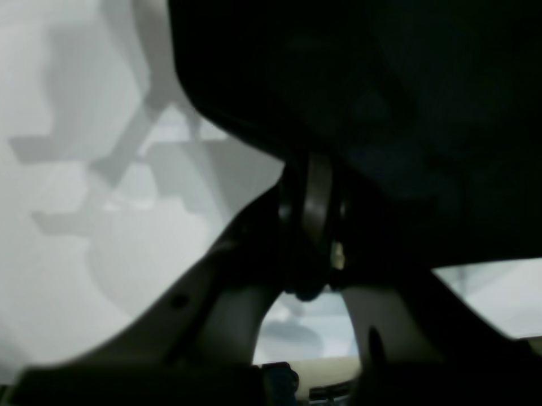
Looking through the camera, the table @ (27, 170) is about 14 centimeters away.
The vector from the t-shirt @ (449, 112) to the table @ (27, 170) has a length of 18 centimeters.
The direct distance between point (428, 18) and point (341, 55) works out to 3 centimeters.
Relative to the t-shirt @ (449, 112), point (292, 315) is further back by 8 centimeters.
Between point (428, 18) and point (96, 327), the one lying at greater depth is point (96, 327).
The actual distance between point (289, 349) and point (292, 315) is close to 4 centimeters.
